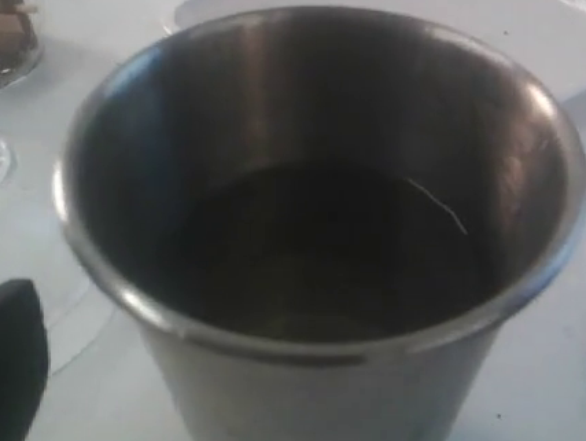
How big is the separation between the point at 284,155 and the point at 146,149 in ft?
0.123

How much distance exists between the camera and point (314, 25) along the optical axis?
0.149 meters

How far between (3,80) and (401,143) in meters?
0.265

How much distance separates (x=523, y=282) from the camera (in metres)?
0.094

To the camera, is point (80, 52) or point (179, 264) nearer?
point (179, 264)

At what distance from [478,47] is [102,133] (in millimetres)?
77

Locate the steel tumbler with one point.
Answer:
(330, 269)

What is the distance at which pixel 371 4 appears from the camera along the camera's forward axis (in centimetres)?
40.4

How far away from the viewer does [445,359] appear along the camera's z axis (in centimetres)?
10.0

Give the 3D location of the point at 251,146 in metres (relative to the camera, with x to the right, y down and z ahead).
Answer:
(-0.010, -0.018, 0.161)

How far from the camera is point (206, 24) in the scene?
14.6 centimetres

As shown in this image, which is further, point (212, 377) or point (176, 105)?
point (176, 105)

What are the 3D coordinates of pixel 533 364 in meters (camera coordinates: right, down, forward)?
(0.079, 0.047, 0.226)

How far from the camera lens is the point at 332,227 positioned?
0.169m

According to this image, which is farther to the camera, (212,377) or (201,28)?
(201,28)

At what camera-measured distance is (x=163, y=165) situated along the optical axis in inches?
5.83

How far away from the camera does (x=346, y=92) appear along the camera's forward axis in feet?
0.513

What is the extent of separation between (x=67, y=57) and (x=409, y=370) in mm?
331
